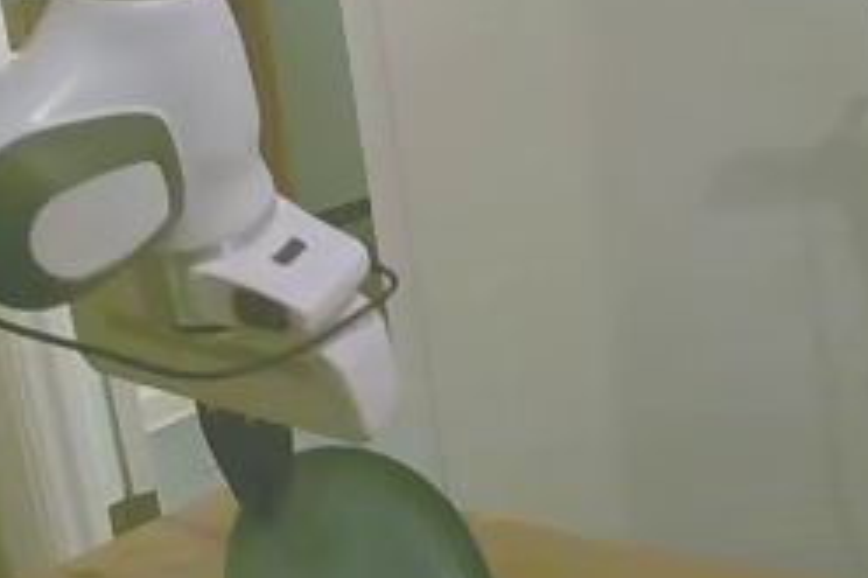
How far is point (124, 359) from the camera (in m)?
0.79
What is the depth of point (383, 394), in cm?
73.7
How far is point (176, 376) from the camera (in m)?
0.78
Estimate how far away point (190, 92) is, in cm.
64.0
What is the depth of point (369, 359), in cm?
72.1
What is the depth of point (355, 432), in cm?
73.6
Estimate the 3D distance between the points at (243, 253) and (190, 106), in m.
0.09
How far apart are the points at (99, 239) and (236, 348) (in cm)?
14.5
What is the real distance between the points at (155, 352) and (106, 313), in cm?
3.6
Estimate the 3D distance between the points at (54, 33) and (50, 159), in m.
0.07
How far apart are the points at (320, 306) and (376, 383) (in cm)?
6.3
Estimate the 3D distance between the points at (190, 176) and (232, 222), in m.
0.04
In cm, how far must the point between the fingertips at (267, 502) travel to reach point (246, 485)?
2.7
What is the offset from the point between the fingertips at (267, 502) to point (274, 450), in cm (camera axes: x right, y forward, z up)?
1.0, -4.0, 3.6
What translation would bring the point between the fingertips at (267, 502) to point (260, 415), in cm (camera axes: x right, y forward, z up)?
0.6, -6.8, 5.9
